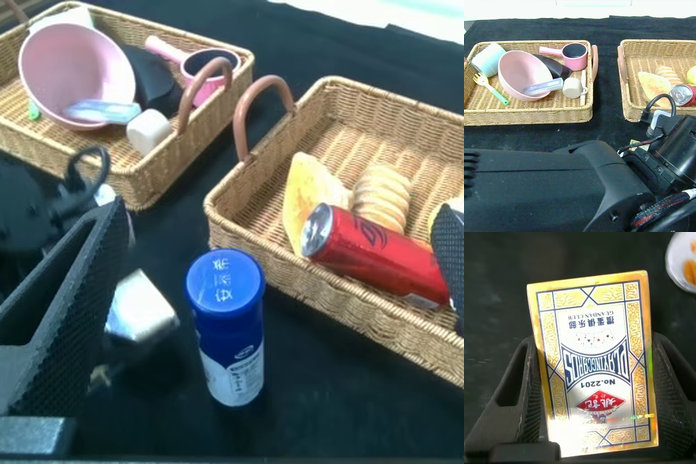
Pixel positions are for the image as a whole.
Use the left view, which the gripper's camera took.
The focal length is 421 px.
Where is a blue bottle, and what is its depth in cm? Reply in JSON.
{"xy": [229, 321], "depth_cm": 24.9}
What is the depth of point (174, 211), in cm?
51.8
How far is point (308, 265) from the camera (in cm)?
38.7
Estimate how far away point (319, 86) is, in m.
0.566
